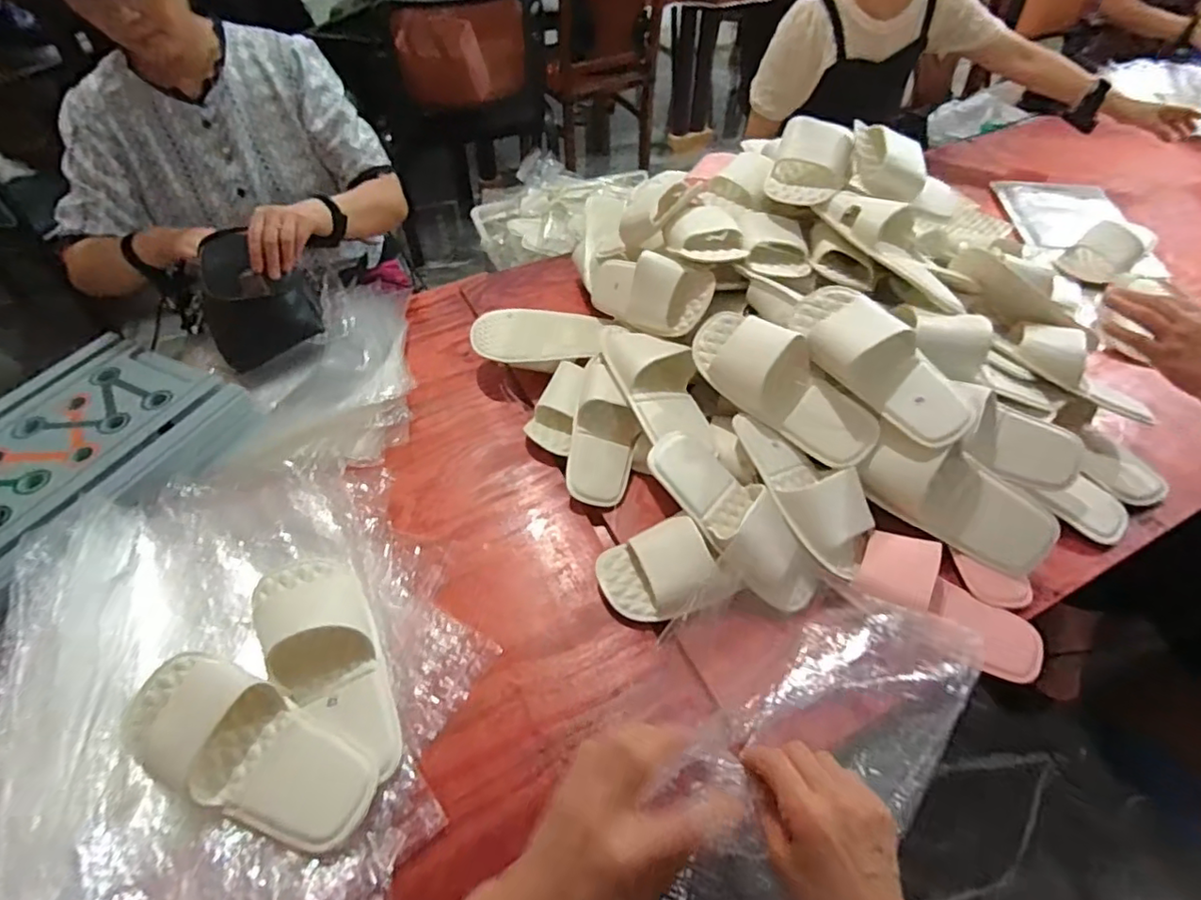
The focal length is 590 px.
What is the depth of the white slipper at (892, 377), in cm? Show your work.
Edge pixels: (803, 297), (968, 430)
Real size across the line of sight ≈ 24.7 cm
Size in pixels = sqrt((968 - 803)^2 + (430 - 297)^2) = 212 px
Depth = focal length * real size / size in pixels = 590 * 24.7 / 212 = 68.7 cm
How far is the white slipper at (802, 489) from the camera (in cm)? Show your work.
Edge pixels: (746, 415), (847, 579)
Real size across the line of sight ≈ 22.4 cm
Size in pixels = sqrt((847 - 746)^2 + (579 - 415)^2) = 193 px
Depth = focal length * real size / size in pixels = 590 * 22.4 / 193 = 68.5 cm
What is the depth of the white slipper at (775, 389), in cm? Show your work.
Edge pixels: (700, 326), (877, 443)
Real size across the line of sight ≈ 25.8 cm
Size in pixels = sqrt((877 - 700)^2 + (443 - 326)^2) = 212 px
Depth = focal length * real size / size in pixels = 590 * 25.8 / 212 = 71.8 cm
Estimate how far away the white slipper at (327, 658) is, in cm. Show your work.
Edge pixels: (316, 560), (380, 782)
Real size across the line of sight ≈ 23.1 cm
Size in pixels = sqrt((380 - 316)^2 + (782 - 560)^2) = 231 px
Depth = focal length * real size / size in pixels = 590 * 23.1 / 231 = 59.0 cm
